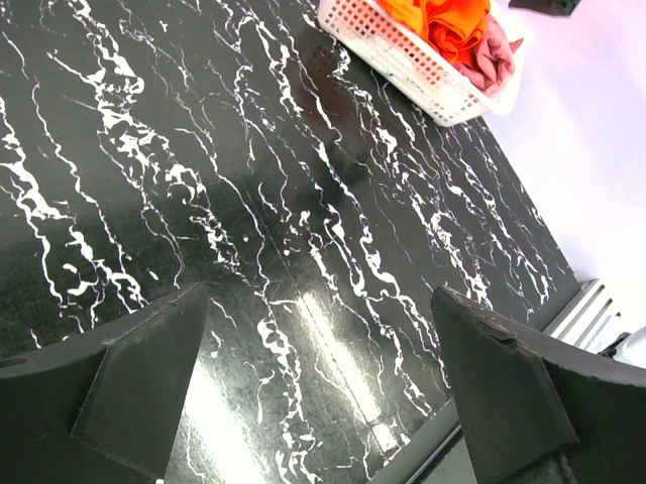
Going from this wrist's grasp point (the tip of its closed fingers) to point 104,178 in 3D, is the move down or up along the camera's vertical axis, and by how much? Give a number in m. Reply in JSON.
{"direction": "up", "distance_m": 0.085}

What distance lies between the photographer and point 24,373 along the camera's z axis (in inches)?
2.40

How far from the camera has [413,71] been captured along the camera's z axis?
0.58 meters

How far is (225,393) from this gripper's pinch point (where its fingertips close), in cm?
26.9

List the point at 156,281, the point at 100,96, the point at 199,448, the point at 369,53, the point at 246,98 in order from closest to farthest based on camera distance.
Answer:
the point at 199,448 < the point at 156,281 < the point at 100,96 < the point at 246,98 < the point at 369,53

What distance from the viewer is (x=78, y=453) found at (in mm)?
75

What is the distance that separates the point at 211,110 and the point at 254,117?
54 mm

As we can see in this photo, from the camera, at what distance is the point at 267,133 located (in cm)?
49.1

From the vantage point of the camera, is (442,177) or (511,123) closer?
(442,177)

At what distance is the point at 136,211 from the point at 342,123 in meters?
0.31

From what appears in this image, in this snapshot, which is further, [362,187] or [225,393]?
[362,187]

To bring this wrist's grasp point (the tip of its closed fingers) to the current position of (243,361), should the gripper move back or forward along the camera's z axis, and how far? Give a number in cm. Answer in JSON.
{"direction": "forward", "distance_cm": 23.9}

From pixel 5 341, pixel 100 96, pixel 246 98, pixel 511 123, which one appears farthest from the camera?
pixel 511 123

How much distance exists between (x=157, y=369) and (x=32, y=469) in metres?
0.04

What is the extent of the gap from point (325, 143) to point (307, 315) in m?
0.23

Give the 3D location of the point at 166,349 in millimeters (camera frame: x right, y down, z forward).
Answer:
(-45, 29, 111)

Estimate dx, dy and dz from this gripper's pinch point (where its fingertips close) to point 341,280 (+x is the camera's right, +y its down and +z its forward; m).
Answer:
(0.022, 0.023, 0.324)

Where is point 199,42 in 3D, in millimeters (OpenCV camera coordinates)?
(-156, -253, 487)

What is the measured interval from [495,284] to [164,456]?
57.7 centimetres

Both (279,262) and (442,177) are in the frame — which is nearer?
(279,262)

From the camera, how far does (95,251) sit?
14.07 inches

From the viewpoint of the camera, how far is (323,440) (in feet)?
1.31

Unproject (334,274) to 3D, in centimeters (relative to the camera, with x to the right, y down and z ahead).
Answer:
(1.2, 3.5, 47.1)

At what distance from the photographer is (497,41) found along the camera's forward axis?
605mm

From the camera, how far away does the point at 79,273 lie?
13.61 inches

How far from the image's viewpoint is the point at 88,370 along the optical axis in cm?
7.6

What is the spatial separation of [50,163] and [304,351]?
30.7cm
